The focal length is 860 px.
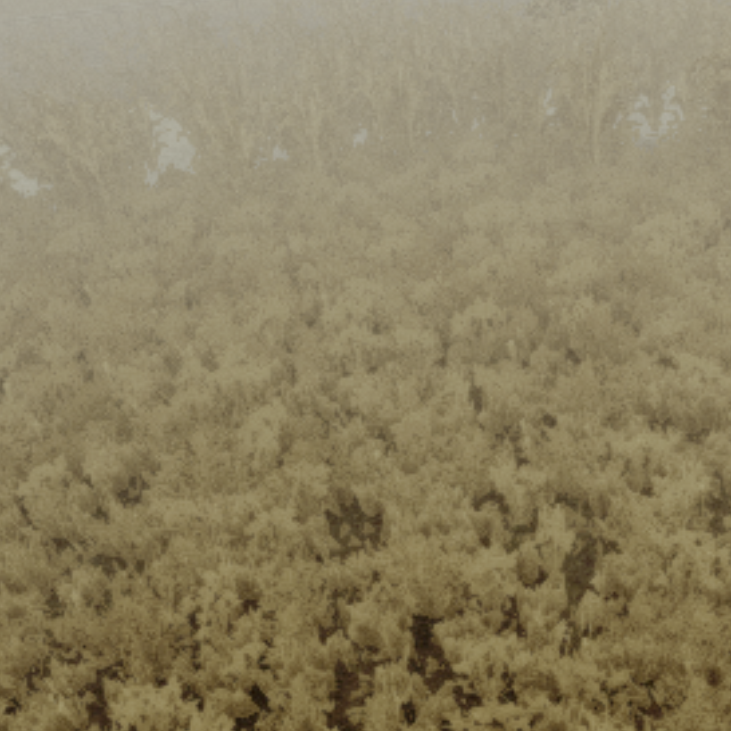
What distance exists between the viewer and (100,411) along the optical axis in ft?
29.9

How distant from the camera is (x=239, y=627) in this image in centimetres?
580

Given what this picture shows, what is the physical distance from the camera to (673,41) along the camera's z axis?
613 inches

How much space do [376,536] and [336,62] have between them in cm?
1211

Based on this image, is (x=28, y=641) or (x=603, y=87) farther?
(x=603, y=87)

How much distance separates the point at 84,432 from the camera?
28.5ft

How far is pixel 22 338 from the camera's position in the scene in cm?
1103

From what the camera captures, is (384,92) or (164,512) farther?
(384,92)

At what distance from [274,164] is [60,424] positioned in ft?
26.0

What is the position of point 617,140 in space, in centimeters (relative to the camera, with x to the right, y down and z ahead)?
(376, -325, 1306)

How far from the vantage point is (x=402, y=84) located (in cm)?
1458

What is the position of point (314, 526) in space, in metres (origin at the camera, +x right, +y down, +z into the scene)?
(-0.41, 1.34, 6.93)

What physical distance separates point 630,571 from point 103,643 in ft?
12.1

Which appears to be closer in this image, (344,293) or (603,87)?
(344,293)

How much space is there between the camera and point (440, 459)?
744 centimetres

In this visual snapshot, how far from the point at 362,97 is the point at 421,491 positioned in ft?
37.4

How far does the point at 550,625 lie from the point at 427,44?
1437 centimetres

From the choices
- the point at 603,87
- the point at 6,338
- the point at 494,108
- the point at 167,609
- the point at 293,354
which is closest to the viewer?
the point at 167,609

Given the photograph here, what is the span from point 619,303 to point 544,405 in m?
2.28

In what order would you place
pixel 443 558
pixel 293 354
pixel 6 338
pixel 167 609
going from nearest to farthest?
pixel 443 558 < pixel 167 609 < pixel 293 354 < pixel 6 338

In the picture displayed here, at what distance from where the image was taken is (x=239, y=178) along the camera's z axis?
1453 cm

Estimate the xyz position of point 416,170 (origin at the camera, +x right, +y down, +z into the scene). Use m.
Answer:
(0.81, -2.91, 13.63)

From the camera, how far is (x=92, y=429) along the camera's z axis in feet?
28.6
